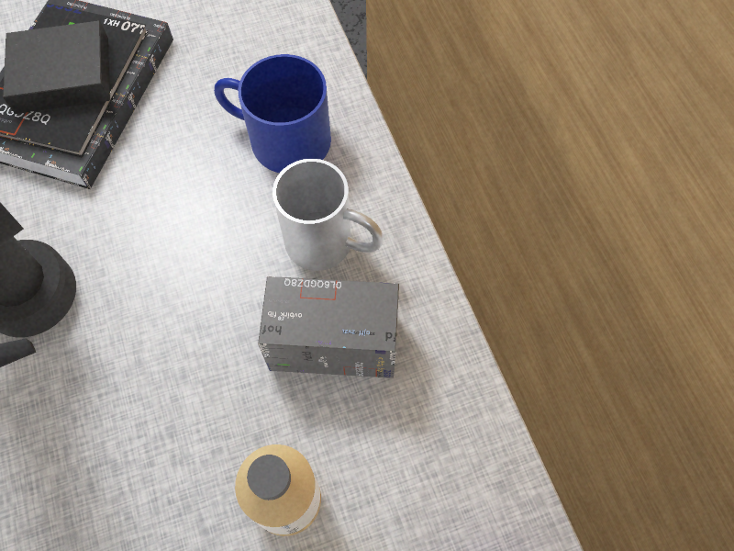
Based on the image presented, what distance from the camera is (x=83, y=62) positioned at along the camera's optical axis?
74.7 centimetres

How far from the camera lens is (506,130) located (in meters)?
0.83

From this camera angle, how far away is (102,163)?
76.9cm

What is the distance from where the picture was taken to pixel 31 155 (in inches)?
29.36

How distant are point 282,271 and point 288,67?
0.677ft

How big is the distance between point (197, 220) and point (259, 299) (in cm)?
11.1

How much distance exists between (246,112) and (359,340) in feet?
0.82

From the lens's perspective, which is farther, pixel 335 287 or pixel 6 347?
pixel 335 287

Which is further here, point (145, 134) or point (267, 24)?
point (267, 24)

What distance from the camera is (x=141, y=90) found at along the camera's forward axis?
805 mm

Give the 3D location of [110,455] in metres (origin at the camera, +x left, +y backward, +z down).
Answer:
(0.227, -0.646, 0.159)

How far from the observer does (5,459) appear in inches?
25.41

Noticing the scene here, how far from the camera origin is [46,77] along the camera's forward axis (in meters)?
0.74

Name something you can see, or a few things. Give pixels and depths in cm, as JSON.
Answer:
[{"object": "mug", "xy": [314, 201], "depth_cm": 72.2}]

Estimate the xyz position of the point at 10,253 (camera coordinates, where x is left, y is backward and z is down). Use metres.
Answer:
(0.302, -0.619, -0.018)

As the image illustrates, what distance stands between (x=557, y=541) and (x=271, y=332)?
0.973ft

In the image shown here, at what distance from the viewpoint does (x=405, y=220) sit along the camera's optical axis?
0.74 metres
